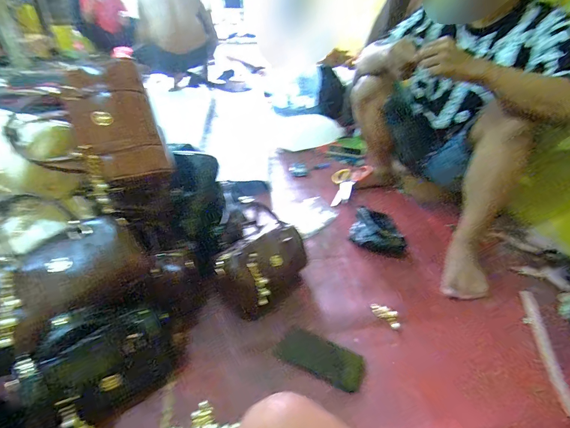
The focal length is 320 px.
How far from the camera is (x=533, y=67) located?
2.734 feet

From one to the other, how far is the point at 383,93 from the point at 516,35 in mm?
369

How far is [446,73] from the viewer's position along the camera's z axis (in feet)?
3.22

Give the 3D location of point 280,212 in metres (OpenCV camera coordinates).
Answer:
(-0.016, -0.008, 1.269)

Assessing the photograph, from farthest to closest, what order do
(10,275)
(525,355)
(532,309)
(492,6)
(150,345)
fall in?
(492,6) > (532,309) > (525,355) > (150,345) > (10,275)

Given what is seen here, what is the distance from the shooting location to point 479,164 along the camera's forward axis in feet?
3.11

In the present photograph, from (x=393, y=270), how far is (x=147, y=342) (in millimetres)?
658

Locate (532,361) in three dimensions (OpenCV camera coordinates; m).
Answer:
(0.507, 0.301, 0.649)

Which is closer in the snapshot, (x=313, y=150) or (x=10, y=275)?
(x=10, y=275)

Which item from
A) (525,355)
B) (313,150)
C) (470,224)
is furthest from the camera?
(313,150)

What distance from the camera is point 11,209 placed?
1.843ft

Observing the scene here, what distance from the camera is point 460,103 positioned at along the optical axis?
0.99 meters

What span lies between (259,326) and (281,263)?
0.14m

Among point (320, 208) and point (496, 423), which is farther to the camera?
point (320, 208)

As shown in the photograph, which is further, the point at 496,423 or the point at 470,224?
the point at 470,224

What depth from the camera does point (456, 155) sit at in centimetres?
101.4

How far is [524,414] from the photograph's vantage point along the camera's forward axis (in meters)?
0.64

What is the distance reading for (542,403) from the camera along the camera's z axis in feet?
2.02

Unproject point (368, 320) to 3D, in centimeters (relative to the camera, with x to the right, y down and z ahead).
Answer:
(21.5, 27.4, 81.6)

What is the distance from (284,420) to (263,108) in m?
1.93

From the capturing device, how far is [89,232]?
0.55 metres

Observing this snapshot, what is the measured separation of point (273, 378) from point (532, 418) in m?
0.52

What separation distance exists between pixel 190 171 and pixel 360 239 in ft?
1.76
